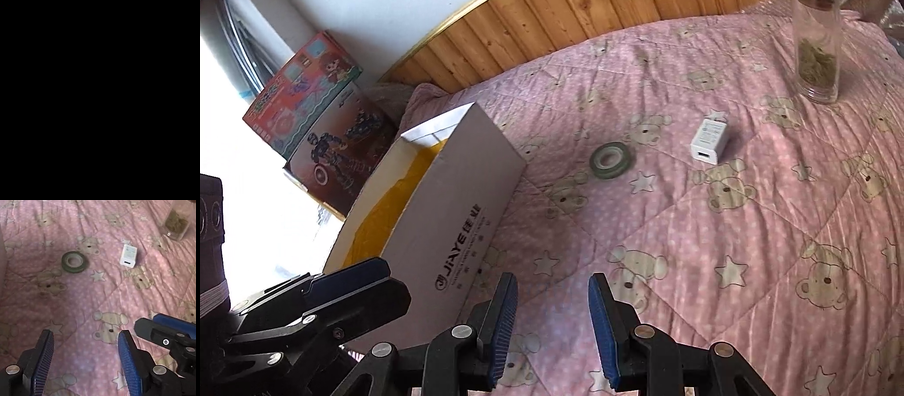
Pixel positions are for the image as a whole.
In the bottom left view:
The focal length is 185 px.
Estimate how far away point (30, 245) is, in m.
0.36
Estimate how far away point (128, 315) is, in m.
0.30
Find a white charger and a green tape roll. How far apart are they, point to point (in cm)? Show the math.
White charger: pixel (129, 255), depth ~ 35.6 cm
Green tape roll: pixel (74, 261), depth ~ 35.0 cm
Difference across the image ~ 10.8 cm
Depth difference = 35.6 - 35.0 = 0.6 cm
Total distance = sqrt(difference across the image**2 + depth difference**2) = sqrt(10.8**2 + 0.6**2) = 10.8 cm
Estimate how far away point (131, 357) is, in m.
0.09
